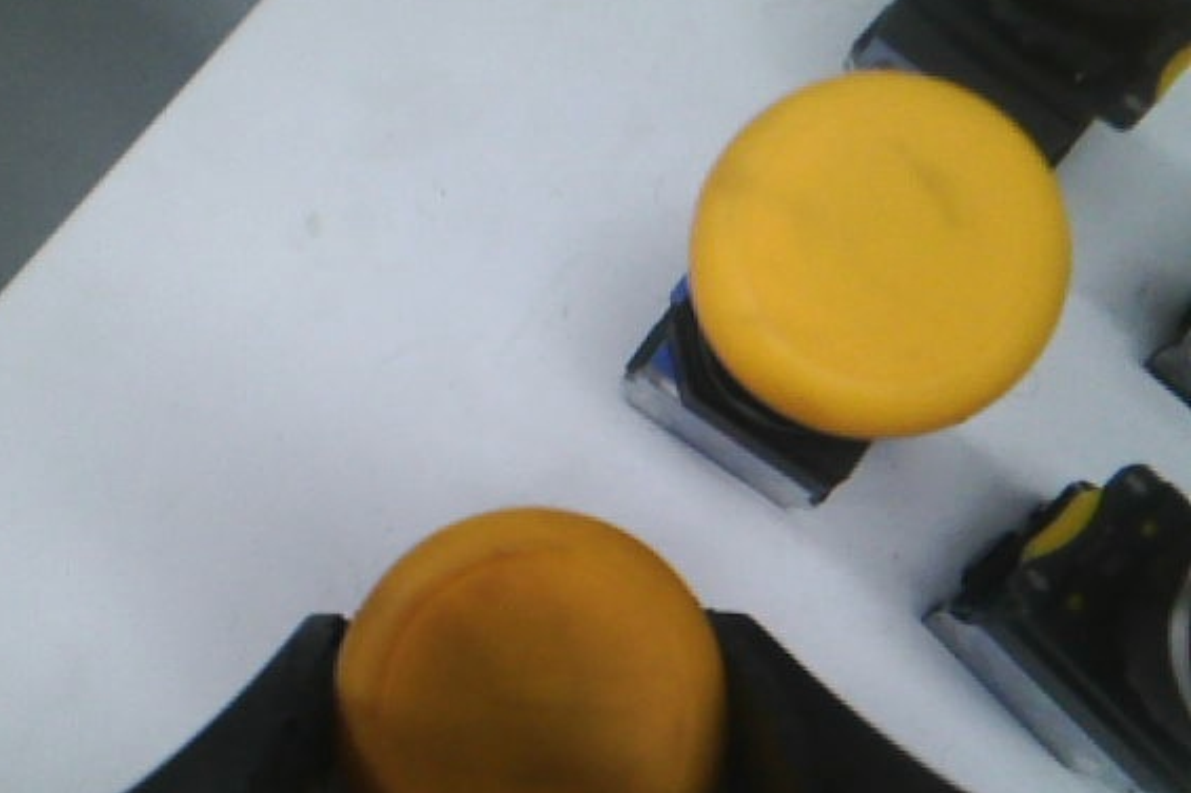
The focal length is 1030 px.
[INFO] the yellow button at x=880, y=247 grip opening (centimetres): 4
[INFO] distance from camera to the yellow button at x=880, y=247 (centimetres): 10
